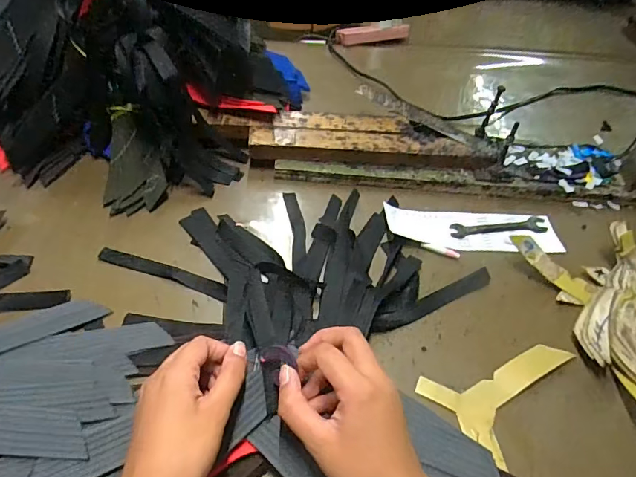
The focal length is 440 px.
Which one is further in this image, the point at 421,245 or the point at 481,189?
the point at 481,189

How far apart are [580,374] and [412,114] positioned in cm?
37.9

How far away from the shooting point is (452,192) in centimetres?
57.0

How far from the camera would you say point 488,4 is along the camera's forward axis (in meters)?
1.289

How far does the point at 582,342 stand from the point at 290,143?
15.24 inches

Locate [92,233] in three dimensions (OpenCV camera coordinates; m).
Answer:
(-0.248, -0.005, 0.487)

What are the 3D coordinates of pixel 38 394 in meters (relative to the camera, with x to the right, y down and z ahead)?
(-0.218, 0.121, 0.345)

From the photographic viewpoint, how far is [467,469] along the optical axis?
349mm

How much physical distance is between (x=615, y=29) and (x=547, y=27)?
6.72 inches

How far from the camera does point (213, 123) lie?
57.3 centimetres

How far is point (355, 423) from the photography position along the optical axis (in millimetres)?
283

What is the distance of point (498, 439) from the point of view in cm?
37.6

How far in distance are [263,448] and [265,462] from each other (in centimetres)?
1.2

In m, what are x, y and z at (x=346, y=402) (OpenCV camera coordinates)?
(0.019, 0.107, 0.289)

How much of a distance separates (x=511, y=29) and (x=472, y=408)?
4.061 feet

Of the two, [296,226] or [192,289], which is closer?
[192,289]

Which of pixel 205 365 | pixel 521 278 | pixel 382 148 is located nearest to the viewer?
pixel 205 365

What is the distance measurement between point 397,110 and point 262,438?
1.520 ft

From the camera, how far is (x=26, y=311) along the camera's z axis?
411 millimetres

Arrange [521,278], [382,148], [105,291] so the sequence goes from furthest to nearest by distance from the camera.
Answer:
[382,148] → [521,278] → [105,291]

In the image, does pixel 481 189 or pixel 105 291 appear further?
pixel 481 189

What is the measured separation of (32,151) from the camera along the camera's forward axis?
53.0cm

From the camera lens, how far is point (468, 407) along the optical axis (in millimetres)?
389
